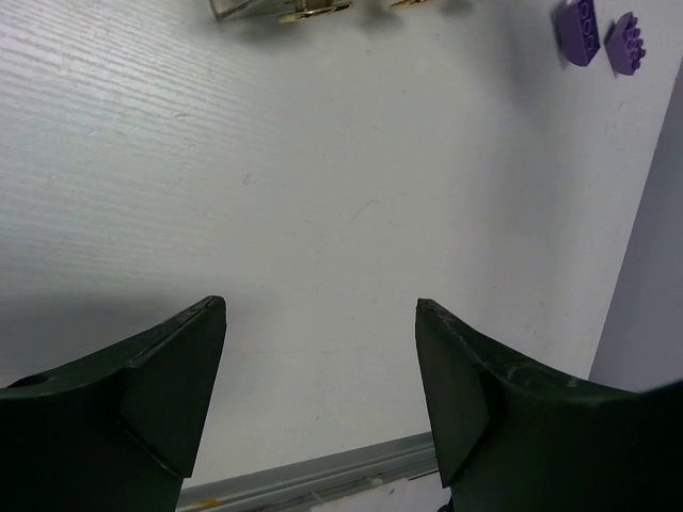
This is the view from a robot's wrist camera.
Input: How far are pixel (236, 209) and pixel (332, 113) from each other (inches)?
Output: 3.6 in
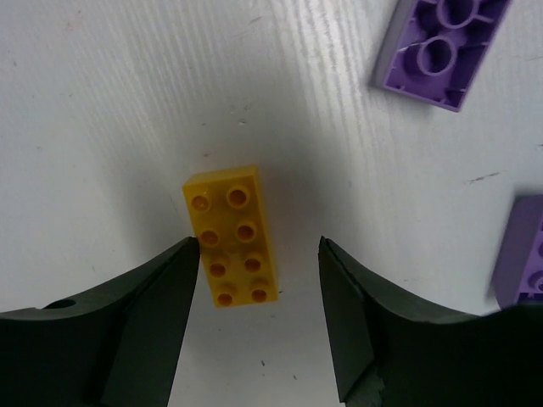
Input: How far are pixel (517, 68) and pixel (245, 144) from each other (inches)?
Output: 4.7 in
